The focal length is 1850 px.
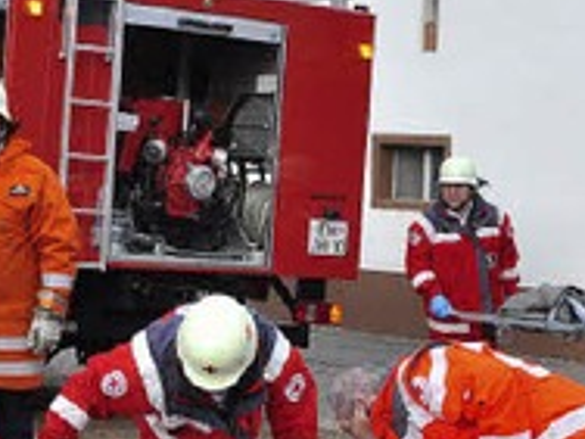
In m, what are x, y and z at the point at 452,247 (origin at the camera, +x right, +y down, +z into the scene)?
(1.00, 0.18, 11.71)

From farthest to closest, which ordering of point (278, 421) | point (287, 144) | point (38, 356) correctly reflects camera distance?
point (287, 144) → point (38, 356) → point (278, 421)

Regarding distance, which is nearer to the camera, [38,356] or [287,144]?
[38,356]

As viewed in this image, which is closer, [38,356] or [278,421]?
[278,421]

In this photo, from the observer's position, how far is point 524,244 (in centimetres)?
1503

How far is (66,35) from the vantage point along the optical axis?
32.5 feet

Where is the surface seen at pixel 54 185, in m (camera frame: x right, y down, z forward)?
(-1.01, -0.15, 7.79)

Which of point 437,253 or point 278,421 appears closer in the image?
point 278,421

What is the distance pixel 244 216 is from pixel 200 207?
347 mm

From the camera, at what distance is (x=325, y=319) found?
11.2 m

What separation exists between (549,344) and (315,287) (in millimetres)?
3876

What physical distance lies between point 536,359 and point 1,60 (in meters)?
6.00

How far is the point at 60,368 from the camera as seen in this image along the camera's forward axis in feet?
43.4

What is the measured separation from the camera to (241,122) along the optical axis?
36.5 ft

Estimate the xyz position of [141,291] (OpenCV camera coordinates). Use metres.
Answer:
(-0.86, 0.41, 10.54)

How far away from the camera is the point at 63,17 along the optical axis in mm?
9906

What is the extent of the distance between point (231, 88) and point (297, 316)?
1.43 meters

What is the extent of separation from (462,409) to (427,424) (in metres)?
0.13

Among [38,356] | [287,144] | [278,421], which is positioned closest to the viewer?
[278,421]

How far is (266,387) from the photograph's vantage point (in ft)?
20.2

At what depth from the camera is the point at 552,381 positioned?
5.30m

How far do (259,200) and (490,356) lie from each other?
19.0 ft

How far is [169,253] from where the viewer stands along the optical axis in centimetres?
1053
